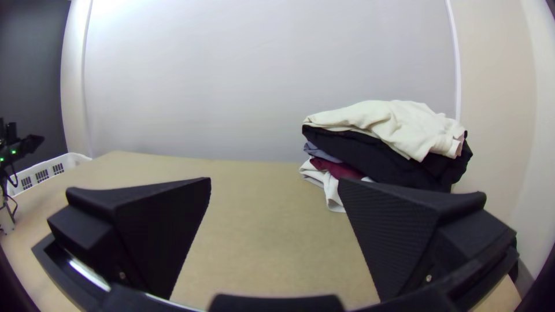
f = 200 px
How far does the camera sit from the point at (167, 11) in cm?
60.4
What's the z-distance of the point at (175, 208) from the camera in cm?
6.6
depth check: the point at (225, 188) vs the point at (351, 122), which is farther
point at (225, 188)
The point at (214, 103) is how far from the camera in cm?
67.1
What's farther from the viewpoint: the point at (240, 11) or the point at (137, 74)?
point at (137, 74)
